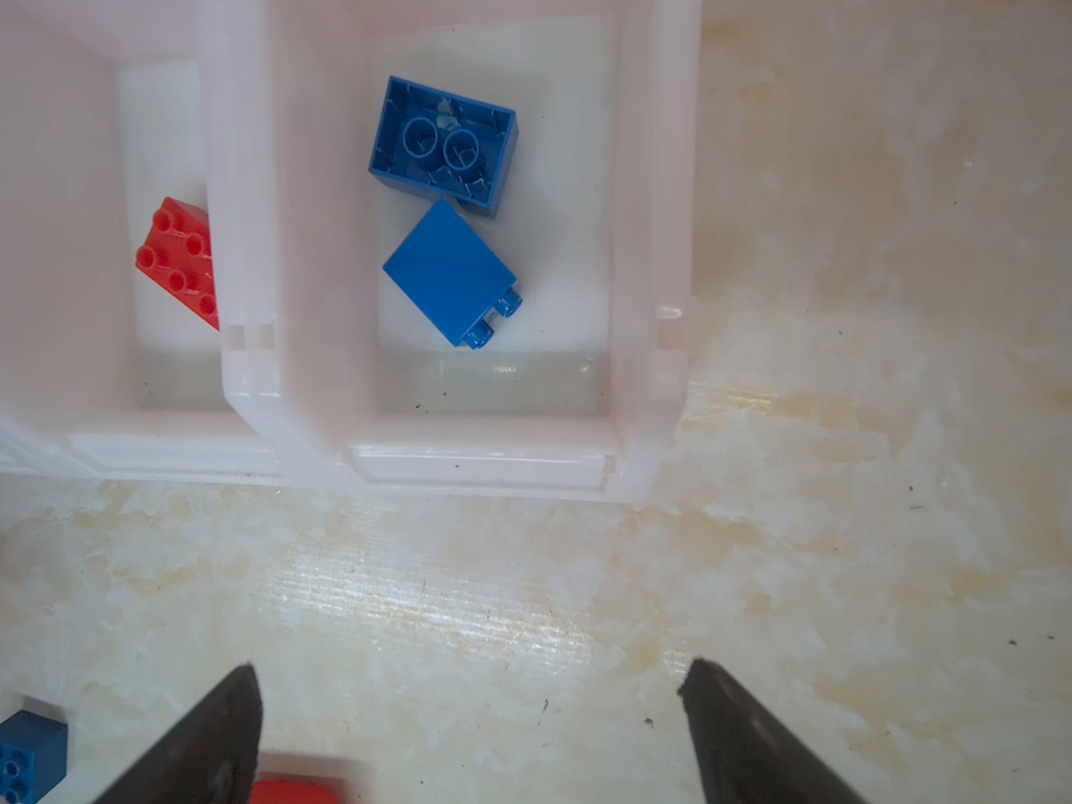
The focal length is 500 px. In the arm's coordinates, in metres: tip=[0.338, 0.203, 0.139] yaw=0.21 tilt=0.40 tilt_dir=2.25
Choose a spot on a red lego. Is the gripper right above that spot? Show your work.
Red lego: at (173, 256)
Spot straight below the gripper: (520, 502)
Offset right in the picture ≈ -0.142 m
Offset up in the picture ≈ 0.100 m
Picture right, in the arm's axes = (cos(yaw), sin(yaw)) = (cos(0.21), sin(0.21)) = (0.978, 0.208)
Picture up, in the arm's axes = (-sin(yaw), cos(yaw)) = (-0.208, 0.978)
Move = offset right × picture right + offset up × picture up = -0.142 × (0.978, 0.208) + 0.100 × (-0.208, 0.978) = (-0.160, 0.068) m
New position = tip + move = (0.338, 0.203) + (-0.160, 0.068) = (0.178, 0.271) m
Distance to move = √((-0.160)² + 0.068²) = 0.174 m
Lined up (within 0.02 m)? 0.174 ≥ 0.02, so no
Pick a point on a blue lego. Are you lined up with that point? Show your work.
Blue lego: at (448, 271)
Spot straight below the gripper: (520, 502)
Offset right in the picture ≈ -0.023 m
Offset up in the picture ≈ 0.088 m
Picture right, in the arm's axes = (cos(yaw), sin(yaw)) = (cos(0.21), sin(0.21)) = (0.978, 0.208)
Picture up, in the arm's axes = (-sin(yaw), cos(yaw)) = (-0.208, 0.978)
Move = offset right × picture right + offset up × picture up = -0.023 × (0.978, 0.208) + 0.088 × (-0.208, 0.978) = (-0.041, 0.081) m
New position = tip + move = (0.338, 0.203) + (-0.041, 0.081) = (0.297, 0.284) m
Distance to move = √((-0.041)² + 0.081²) = 0.091 m
Lined up (within 0.02 m)? 0.091 ≥ 0.02, so no
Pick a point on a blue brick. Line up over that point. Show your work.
Blue brick: at (26, 747)
Spot straight below the gripper: (520, 502)
Offset right in the picture ≈ -0.260 m
Offset up in the picture ≈ -0.133 m
Picture right, in the arm's axes = (cos(yaw), sin(yaw)) = (cos(0.21), sin(0.21)) = (0.978, 0.208)
Picture up, in the arm's axes = (-sin(yaw), cos(yaw)) = (-0.208, 0.978)
Move = offset right × picture right + offset up × picture up = -0.260 × (0.978, 0.208) + (-0.133) × (-0.208, 0.978) = (-0.227, -0.184) m
New position = tip + move = (0.338, 0.203) + (-0.227, -0.184) = (0.111, 0.019) m
Distance to move = √((-0.227)² + (-0.184)²) = 0.292 m
Already lined up (within 0.02 m)? 0.292 ≥ 0.02, so no
